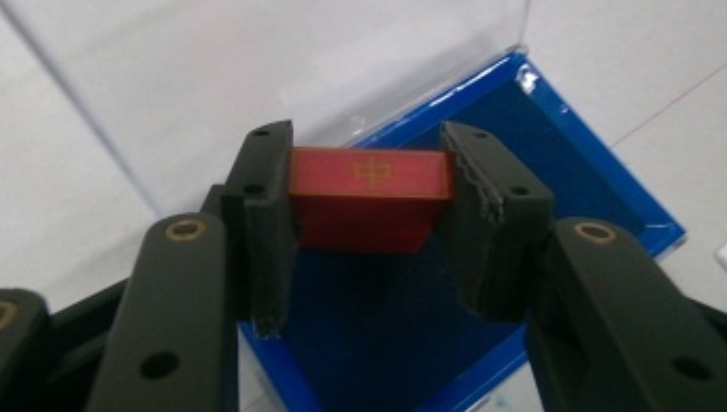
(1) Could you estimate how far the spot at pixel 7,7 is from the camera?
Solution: Close to 171 mm.
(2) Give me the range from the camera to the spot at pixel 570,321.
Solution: Somewhere near 70 mm.
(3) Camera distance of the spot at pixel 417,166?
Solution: 105 mm from the camera.
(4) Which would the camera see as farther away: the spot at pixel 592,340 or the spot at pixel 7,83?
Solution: I think the spot at pixel 7,83.
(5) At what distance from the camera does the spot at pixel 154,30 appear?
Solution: Estimated at 175 mm.
